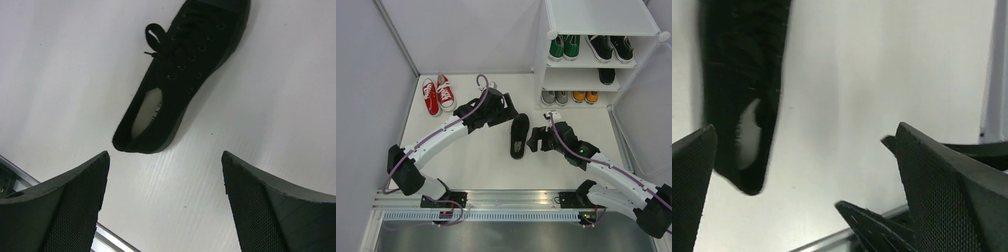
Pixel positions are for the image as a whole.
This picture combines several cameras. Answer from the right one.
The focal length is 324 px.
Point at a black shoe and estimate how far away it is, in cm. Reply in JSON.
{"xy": [744, 56], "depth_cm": 29.8}
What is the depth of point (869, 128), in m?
0.46
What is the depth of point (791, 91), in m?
0.38
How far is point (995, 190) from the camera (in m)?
0.07
